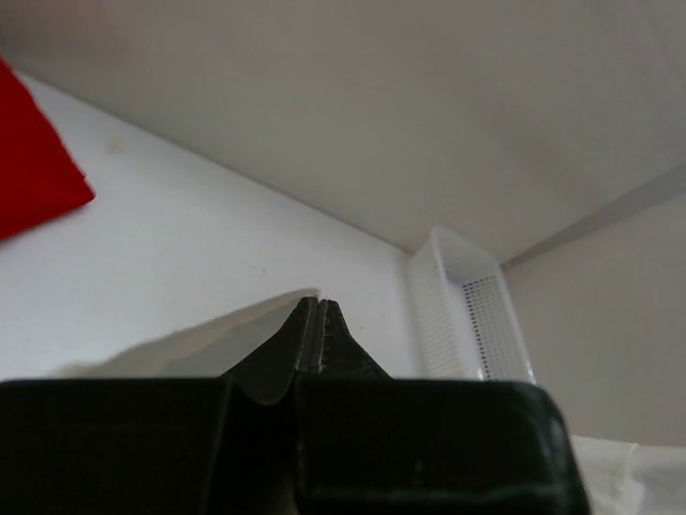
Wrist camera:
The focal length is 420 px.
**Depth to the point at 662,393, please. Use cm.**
72.3 centimeters.

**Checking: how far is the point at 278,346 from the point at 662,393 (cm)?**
87.9 centimeters.

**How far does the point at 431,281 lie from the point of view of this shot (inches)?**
33.0 inches.

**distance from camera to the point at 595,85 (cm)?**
59.5 centimeters.

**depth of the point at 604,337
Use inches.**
32.3 inches.

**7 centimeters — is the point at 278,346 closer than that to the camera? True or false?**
False.

